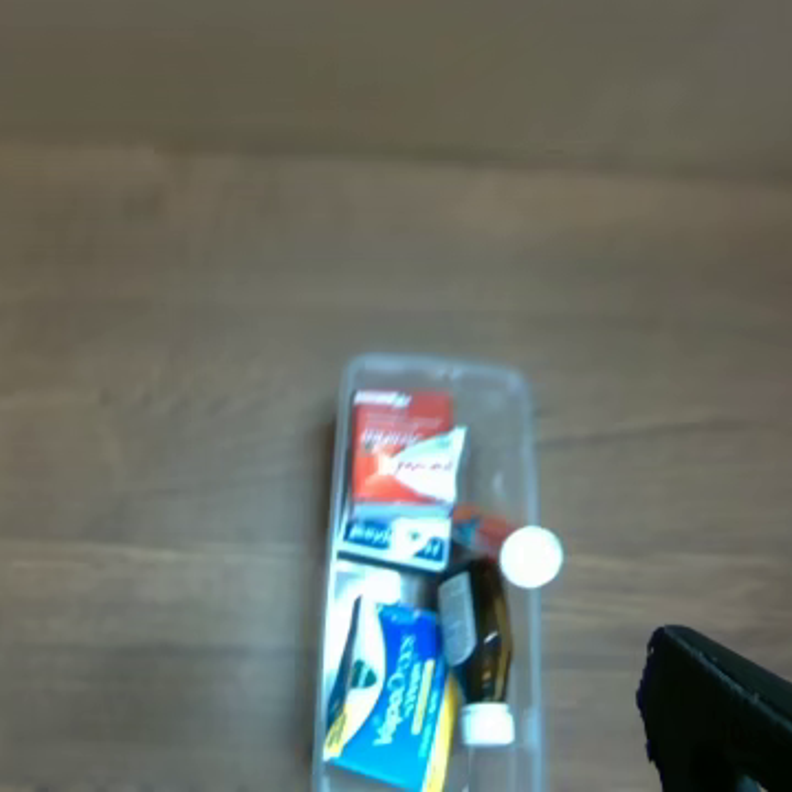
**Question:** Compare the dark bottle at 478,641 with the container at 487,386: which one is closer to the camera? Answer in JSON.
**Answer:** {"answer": "dark bottle"}

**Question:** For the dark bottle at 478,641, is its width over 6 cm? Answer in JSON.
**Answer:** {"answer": false}

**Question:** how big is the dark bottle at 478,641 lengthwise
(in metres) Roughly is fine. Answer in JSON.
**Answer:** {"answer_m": 0.11}

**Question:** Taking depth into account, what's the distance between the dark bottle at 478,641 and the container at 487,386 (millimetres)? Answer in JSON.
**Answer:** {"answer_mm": 185}

